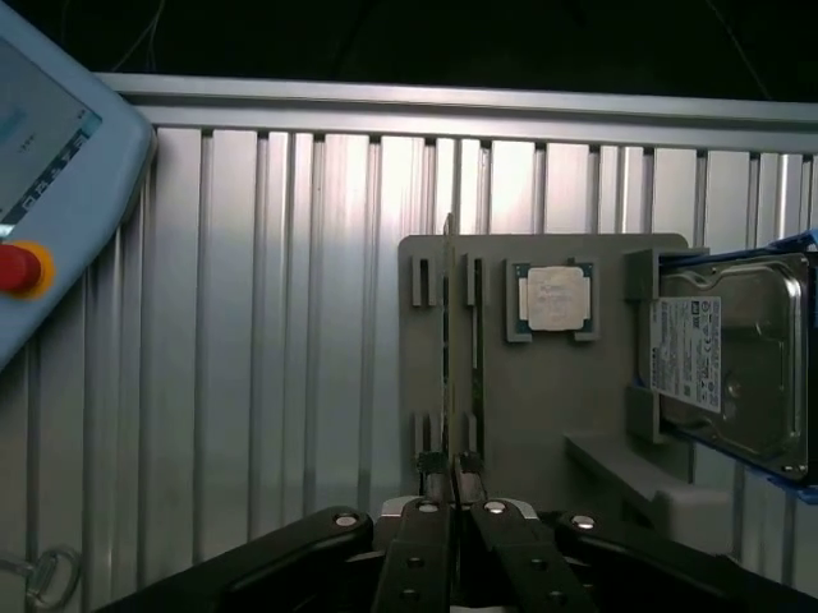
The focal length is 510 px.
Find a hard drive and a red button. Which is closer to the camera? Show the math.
Hard drive: at (734, 316), depth ≈ 25.0 cm
Red button: at (21, 268), depth ≈ 30.0 cm
Comparison: 25.0 < 30.0
Answer: hard drive
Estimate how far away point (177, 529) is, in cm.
35.9
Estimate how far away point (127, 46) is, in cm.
119.5
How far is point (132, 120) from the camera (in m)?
0.322
